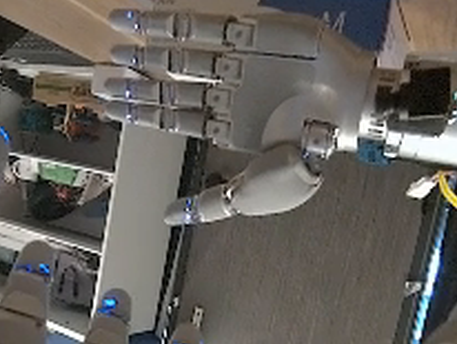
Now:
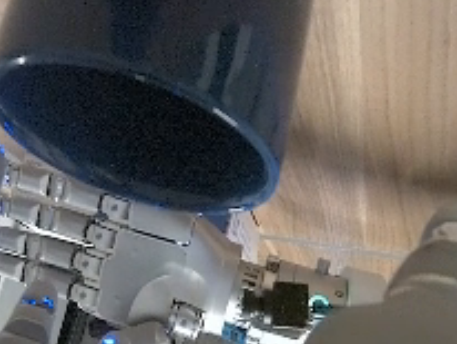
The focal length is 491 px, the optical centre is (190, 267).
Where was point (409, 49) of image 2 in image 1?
out of view
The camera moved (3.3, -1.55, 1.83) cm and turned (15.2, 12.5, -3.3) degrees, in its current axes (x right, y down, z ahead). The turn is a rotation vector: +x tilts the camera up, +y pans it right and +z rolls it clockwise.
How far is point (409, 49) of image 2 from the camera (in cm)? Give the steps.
Match in image 1: out of view, so can't triangulate
Estimated depth ~ 22.5 cm
